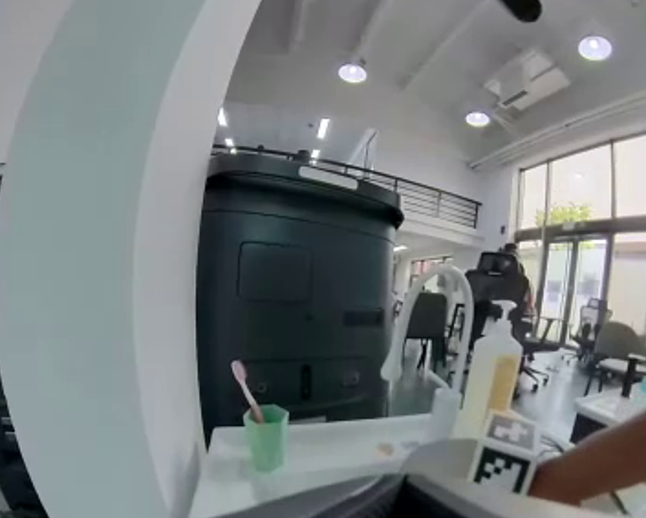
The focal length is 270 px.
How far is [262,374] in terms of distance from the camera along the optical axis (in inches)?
23.52

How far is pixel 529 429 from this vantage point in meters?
0.201

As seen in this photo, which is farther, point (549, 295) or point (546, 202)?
point (546, 202)

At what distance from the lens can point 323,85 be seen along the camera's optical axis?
223.02 inches

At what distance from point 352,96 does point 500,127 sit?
11.379ft

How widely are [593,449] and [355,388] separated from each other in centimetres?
57.8

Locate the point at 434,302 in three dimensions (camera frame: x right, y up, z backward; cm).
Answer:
(94.4, -35.1, -220.3)

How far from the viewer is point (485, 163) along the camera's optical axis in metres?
6.176

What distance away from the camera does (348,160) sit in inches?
252.68

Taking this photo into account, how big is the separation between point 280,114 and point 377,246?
6.026 meters

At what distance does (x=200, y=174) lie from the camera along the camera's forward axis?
0.500m

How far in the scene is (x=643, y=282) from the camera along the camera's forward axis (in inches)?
103.28

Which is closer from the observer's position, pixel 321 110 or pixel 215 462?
pixel 215 462

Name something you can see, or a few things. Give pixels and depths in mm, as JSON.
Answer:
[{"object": "toothbrush", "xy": [242, 383], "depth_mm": 438}]

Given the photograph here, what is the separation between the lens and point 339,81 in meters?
5.657

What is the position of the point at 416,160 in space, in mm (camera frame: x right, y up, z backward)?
(2054, 2381, -6284)

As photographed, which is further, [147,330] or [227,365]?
[227,365]

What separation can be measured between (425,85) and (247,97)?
3.547m
